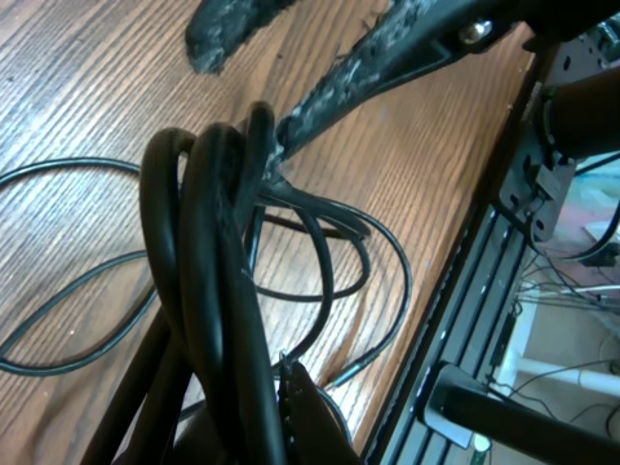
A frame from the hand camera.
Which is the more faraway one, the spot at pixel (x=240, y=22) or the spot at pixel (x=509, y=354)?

The spot at pixel (x=509, y=354)

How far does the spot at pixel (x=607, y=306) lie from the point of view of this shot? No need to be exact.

117cm

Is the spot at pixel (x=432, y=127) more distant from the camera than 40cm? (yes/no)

No

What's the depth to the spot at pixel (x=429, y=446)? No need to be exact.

30cm

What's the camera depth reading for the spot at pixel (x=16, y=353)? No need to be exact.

20cm

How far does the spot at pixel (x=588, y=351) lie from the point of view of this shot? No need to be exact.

165cm

